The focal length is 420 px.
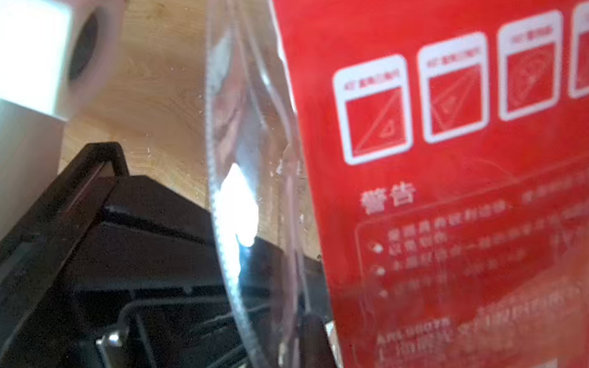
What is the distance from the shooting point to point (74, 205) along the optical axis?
0.455ft

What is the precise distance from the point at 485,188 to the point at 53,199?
12.6 cm

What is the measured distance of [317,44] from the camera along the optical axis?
69 mm

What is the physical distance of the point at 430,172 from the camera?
8.3 centimetres

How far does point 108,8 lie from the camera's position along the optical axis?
107mm

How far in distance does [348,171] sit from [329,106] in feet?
0.044

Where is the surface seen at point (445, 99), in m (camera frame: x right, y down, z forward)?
(0.027, -0.015, 0.075)

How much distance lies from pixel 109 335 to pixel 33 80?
74mm

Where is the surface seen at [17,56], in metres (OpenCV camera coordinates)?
(-0.066, -0.028, 0.095)

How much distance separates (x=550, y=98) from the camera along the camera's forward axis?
78 millimetres

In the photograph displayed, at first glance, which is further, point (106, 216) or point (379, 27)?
point (106, 216)

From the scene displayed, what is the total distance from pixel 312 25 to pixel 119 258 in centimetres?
9.6

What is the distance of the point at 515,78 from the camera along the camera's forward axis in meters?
0.074

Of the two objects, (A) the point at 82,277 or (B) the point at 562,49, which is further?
(A) the point at 82,277

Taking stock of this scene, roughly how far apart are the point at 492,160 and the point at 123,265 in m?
0.104

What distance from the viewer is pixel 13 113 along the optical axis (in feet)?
0.353

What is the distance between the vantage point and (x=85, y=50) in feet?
0.339

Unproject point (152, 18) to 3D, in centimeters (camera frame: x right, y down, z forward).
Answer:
(-19.1, -20.6, 52.7)

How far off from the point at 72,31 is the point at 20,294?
68 millimetres

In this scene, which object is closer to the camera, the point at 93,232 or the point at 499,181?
the point at 499,181

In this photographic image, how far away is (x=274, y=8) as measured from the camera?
0.215 ft
